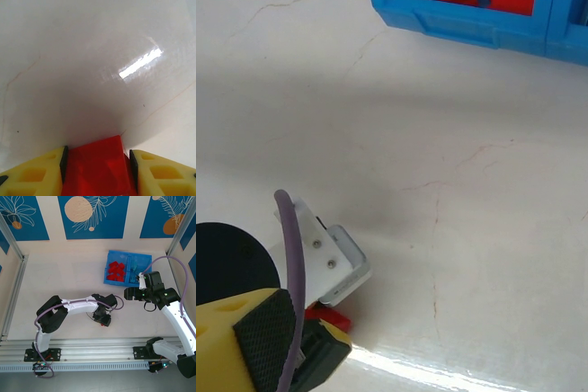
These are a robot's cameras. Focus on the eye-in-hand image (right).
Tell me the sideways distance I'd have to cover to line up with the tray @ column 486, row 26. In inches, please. 1.3 in to the right
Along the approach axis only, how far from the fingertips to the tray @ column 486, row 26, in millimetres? ~231 mm
